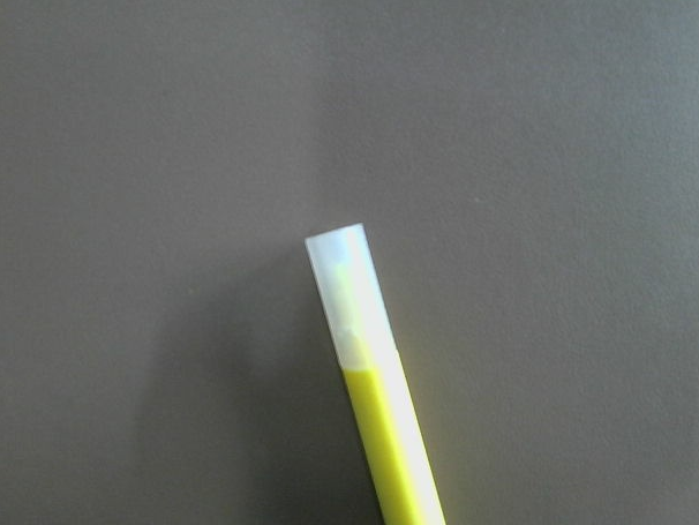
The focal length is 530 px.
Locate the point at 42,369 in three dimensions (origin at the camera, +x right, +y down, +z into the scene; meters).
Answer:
(-0.084, 0.029, 0.146)

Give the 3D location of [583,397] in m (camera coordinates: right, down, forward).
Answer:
(0.065, 0.038, 0.150)

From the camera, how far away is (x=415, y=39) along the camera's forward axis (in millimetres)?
143

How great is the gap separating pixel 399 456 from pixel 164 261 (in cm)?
8.1

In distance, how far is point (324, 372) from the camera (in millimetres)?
148

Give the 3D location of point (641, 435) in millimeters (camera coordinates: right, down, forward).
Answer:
(83, 49, 151)

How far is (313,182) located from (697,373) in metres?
0.120

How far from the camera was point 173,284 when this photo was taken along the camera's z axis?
145 mm

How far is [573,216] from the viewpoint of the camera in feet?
0.482

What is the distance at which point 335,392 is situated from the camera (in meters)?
0.148

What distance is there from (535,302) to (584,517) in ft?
0.207

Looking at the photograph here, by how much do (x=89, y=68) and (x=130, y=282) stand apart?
0.058 metres

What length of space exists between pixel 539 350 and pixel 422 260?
1.62 inches

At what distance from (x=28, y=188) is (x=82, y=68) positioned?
0.035 meters

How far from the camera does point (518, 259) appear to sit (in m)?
0.147

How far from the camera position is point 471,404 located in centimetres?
14.9

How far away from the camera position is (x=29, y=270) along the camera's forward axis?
14.4 centimetres

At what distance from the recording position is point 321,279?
13.8 centimetres
